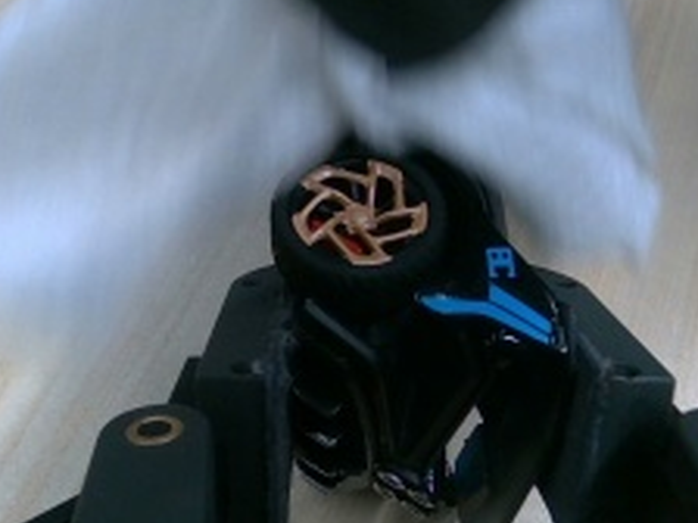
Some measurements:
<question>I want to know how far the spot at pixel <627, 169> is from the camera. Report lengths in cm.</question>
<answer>about 9.3 cm</answer>
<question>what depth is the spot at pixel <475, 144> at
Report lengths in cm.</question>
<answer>about 7.5 cm</answer>
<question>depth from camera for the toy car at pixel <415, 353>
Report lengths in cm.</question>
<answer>about 8.0 cm</answer>
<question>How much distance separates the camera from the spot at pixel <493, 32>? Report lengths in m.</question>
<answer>about 0.082 m</answer>
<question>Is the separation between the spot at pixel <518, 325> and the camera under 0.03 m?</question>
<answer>no</answer>
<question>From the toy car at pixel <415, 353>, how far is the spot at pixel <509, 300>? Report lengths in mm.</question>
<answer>about 12 mm</answer>
